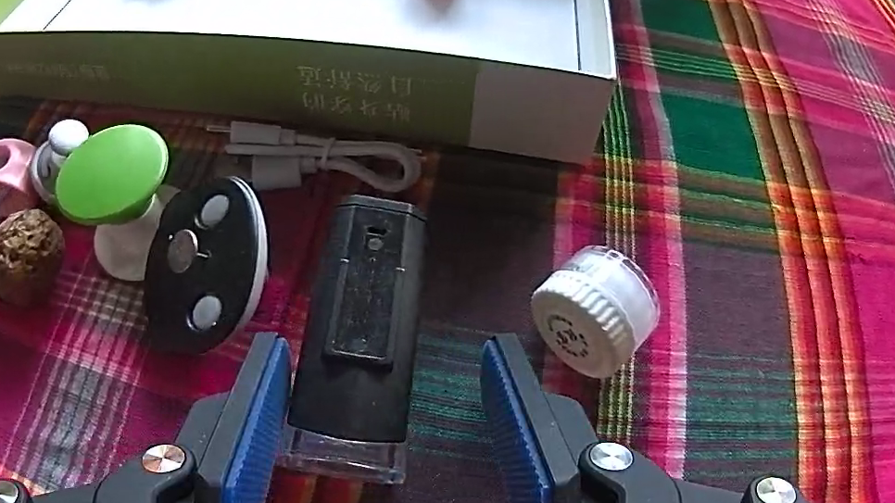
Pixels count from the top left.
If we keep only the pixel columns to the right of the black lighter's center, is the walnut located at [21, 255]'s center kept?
No.
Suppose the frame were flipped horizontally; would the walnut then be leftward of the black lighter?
No.
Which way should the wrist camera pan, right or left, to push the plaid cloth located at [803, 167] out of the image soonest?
Left.
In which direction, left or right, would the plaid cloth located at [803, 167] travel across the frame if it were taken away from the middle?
Right.
